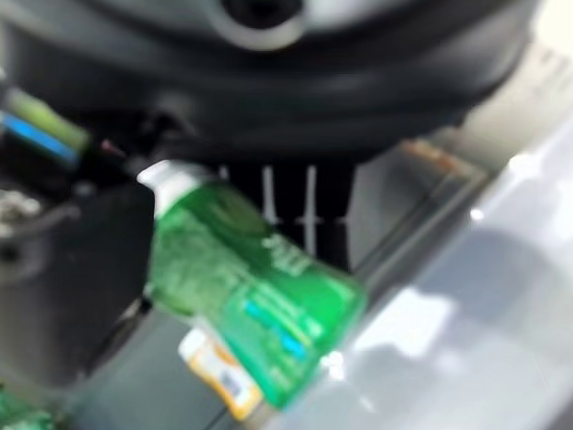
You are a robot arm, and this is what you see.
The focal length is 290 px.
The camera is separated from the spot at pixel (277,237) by 8.9 centimetres.
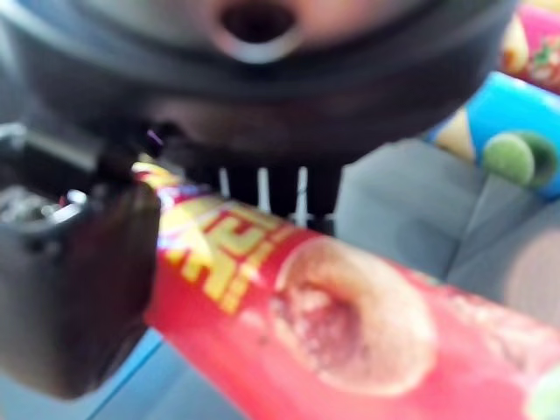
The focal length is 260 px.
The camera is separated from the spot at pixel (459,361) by 5.6 centimetres.
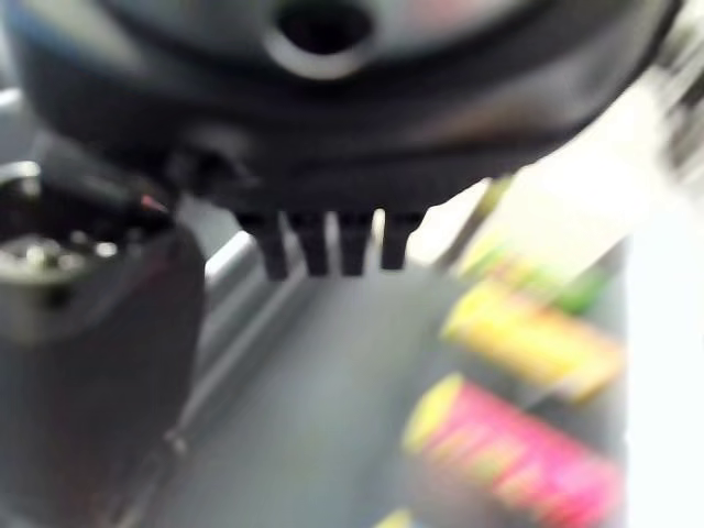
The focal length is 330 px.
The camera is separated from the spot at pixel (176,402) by 8.9 centimetres.
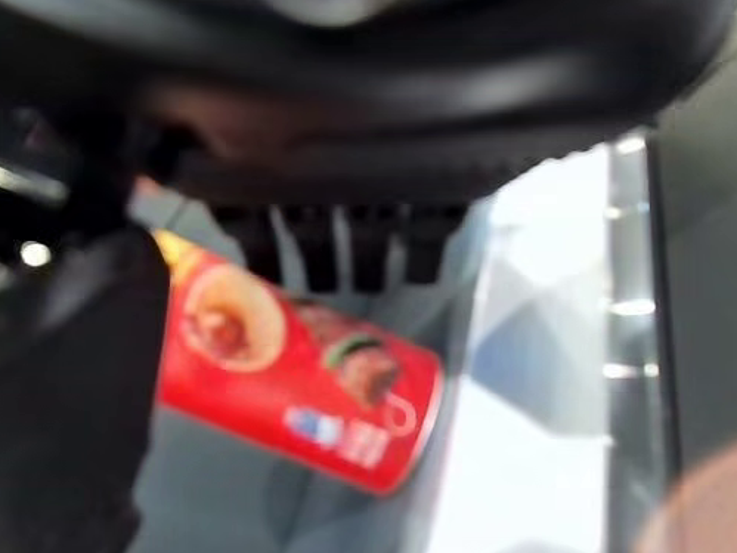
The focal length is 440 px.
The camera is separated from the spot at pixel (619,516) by 11.2 centimetres.
